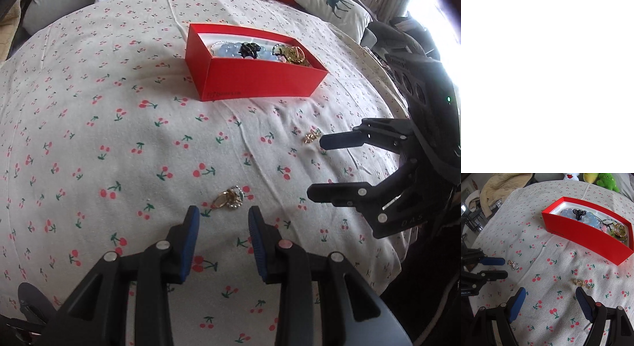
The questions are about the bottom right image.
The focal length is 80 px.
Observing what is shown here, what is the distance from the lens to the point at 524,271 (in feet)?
0.497

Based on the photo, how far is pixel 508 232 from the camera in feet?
0.717

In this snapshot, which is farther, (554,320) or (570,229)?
(570,229)

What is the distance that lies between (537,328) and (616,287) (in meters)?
0.151

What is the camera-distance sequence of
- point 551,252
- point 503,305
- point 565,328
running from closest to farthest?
1. point 503,305
2. point 565,328
3. point 551,252

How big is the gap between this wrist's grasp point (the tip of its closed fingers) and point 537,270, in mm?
44

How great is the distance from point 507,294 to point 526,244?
0.370 feet

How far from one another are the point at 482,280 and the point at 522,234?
0.143 metres

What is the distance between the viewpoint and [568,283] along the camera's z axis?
127 millimetres

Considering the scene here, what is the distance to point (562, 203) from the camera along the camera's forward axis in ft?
0.550

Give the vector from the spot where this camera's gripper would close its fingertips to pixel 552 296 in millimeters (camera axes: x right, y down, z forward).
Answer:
(0, 11, -5)

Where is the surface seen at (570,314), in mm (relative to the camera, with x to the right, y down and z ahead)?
(34, 81, 100)

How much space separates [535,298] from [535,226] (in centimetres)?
16.7

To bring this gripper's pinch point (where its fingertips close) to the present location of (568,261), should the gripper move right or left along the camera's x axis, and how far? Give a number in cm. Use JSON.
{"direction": "right", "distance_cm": 3.1}

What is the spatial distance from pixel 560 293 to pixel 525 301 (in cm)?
6.0

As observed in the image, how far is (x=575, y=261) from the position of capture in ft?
0.458

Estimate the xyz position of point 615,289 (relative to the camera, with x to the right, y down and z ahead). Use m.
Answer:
(0.117, 0.049, 0.098)

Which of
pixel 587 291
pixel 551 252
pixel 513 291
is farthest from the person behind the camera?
pixel 551 252

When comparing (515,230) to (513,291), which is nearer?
(513,291)

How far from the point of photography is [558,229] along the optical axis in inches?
6.18

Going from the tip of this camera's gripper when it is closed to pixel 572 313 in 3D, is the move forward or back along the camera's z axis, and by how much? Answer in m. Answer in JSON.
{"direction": "back", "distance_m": 0.026}

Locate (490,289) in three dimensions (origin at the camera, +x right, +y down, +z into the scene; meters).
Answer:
(-0.132, 0.064, 0.147)

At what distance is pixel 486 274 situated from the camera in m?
0.102

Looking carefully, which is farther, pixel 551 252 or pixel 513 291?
pixel 551 252

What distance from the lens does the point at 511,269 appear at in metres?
0.159

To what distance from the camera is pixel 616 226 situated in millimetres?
112

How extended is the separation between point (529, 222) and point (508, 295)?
7.52 inches
